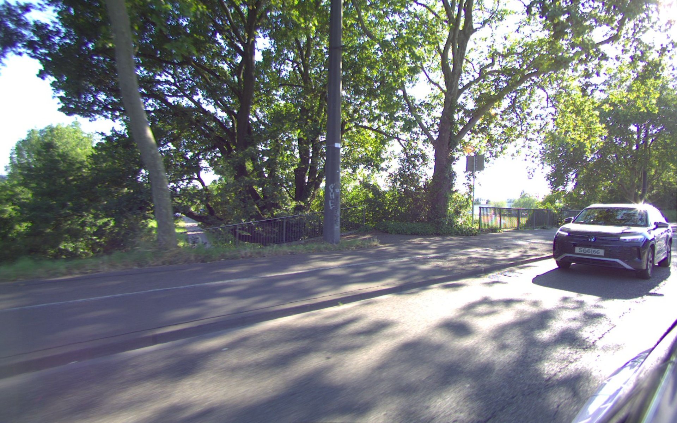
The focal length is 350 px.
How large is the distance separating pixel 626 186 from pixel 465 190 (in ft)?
116

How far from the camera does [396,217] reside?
57.4 feet

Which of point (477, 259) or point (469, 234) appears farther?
point (469, 234)

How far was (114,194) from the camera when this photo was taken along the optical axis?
42.2ft

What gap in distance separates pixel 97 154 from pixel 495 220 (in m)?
18.3

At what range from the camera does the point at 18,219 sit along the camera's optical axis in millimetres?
14840

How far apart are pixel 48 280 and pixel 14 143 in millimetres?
44340

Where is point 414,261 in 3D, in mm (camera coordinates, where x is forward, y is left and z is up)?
(8259, -1903, -1222)

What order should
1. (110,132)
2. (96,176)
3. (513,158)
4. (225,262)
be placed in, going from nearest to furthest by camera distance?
(225,262) → (96,176) → (110,132) → (513,158)

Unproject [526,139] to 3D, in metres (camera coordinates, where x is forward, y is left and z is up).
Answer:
(21.07, -11.60, 3.95)

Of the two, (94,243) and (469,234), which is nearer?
(94,243)

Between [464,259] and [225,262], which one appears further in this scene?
[464,259]

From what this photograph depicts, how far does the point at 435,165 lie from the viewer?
15.1 metres

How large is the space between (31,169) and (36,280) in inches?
575

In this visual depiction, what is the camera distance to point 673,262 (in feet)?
31.1

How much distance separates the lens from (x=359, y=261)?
790 centimetres

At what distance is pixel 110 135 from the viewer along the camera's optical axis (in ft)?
62.2

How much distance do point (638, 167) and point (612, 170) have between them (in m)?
7.99

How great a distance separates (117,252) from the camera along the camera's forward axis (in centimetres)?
655

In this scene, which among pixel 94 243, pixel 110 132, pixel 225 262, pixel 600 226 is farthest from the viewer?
pixel 110 132

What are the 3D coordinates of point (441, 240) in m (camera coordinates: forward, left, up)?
(12.36, -3.79, -1.12)

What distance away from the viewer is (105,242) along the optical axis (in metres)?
11.5

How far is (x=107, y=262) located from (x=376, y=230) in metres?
10.6
